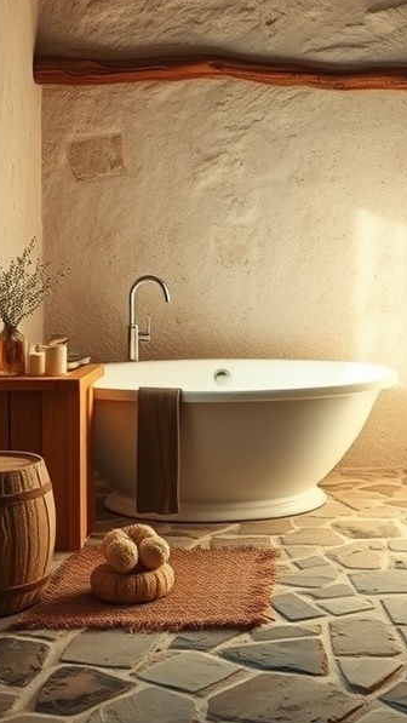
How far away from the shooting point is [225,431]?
13.6ft

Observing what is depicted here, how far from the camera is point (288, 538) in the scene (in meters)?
4.14

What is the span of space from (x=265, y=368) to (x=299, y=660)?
216cm

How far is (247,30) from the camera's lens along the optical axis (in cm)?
509

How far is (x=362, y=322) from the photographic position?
17.0 ft

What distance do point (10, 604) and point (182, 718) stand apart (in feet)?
2.96

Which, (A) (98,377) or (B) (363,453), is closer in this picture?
(A) (98,377)

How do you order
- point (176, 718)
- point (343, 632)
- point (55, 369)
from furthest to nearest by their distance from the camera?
1. point (55, 369)
2. point (343, 632)
3. point (176, 718)

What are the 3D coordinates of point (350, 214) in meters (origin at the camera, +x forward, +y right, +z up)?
(5.15, 0.67, 0.67)

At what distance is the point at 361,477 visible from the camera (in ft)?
16.8

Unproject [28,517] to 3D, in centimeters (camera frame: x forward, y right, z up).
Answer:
(331, -49, -44)

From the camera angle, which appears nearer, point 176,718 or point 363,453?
point 176,718

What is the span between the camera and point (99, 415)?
4296 millimetres

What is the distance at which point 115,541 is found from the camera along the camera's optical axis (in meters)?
3.45

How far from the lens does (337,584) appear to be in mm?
3585

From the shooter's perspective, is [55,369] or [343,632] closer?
[343,632]

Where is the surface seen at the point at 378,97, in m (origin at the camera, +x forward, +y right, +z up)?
(5.08, 0.79, 1.20)

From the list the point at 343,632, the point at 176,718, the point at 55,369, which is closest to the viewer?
the point at 176,718

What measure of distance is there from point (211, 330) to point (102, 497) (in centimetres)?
93

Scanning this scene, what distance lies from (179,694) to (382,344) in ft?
8.93

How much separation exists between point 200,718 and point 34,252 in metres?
2.85

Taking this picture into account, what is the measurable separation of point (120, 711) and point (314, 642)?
64 cm

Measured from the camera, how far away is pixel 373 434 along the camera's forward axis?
17.2 ft
